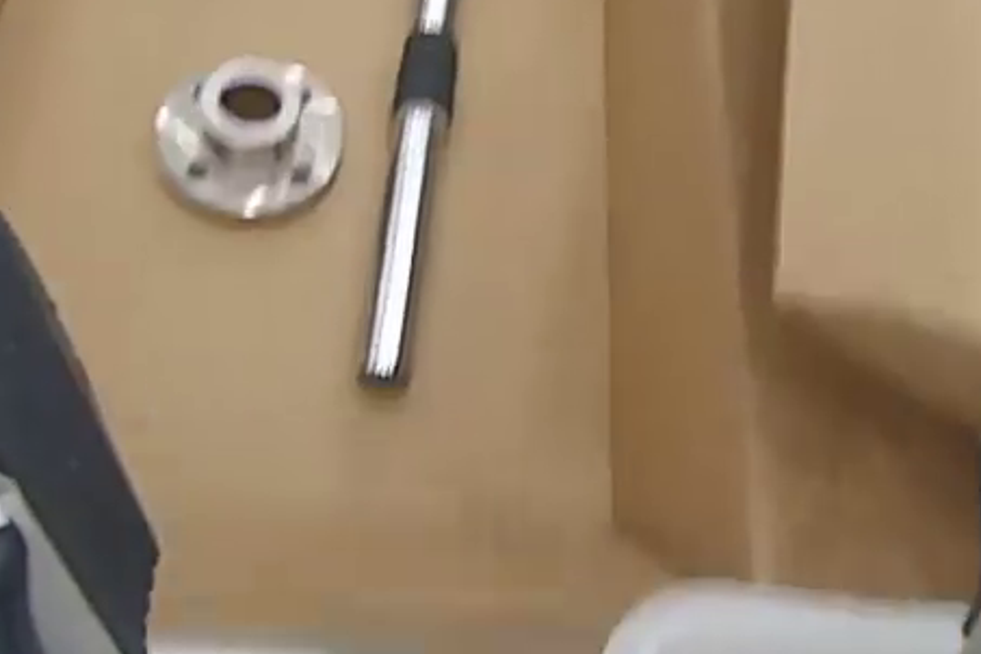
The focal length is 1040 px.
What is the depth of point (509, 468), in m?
0.297
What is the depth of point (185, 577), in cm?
26.7
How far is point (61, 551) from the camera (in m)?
0.089
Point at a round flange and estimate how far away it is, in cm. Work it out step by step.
Position in the image: (247, 137)
Opposite edges: (157, 138), (343, 138)
Span in the image = 343 - 157 = 186 px
Actual span: about 5.7 cm
Distance from the camera = focal length * actual span / span in the image = 1040 * 5.7 / 186 = 31.9 cm
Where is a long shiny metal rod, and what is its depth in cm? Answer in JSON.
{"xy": [432, 50], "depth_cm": 33.9}
